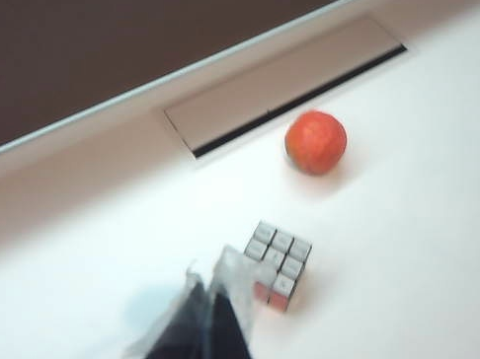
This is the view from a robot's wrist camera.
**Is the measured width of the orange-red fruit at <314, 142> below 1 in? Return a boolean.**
false

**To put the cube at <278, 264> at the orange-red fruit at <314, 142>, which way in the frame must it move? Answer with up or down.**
up

